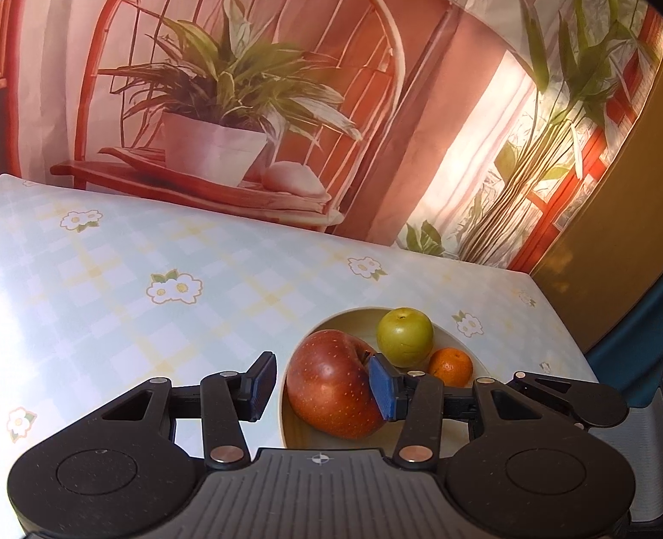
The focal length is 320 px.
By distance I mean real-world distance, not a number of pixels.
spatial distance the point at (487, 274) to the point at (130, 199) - 20 in
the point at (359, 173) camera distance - 17 in
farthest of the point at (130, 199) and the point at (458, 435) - The point at (130, 199)
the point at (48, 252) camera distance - 8 in
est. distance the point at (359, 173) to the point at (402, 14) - 9 in
